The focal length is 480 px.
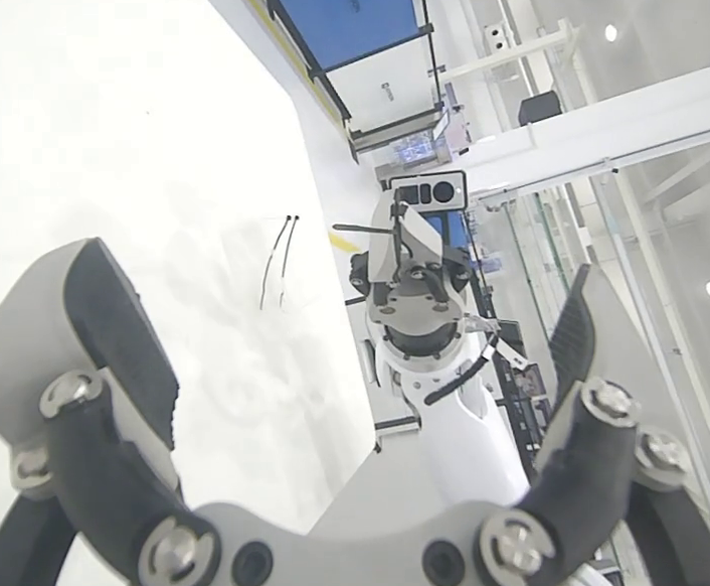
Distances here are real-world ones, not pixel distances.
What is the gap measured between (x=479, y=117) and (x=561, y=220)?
152.0 cm

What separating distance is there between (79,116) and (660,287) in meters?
5.588

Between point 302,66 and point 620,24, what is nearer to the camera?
point 302,66

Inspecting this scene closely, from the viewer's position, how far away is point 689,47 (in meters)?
3.624

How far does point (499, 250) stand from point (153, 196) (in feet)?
16.162

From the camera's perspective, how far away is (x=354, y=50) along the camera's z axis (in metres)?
3.049

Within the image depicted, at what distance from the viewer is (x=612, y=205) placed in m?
4.877

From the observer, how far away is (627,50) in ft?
14.090

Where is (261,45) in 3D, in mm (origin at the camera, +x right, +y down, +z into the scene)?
(-510, -1354, 2349)

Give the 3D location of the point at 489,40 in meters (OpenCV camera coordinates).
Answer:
(1.537, -2.873, 4.919)

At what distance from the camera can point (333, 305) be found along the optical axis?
68.3 cm

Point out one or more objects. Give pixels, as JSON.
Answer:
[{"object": "held zip tie", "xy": [346, 228]}]

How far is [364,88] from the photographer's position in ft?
11.579

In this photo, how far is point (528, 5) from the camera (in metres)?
4.986

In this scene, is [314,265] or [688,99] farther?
[688,99]

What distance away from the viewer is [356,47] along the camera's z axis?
3015mm

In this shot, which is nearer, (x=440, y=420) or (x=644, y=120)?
(x=440, y=420)

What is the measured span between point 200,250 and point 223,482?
0.174 metres
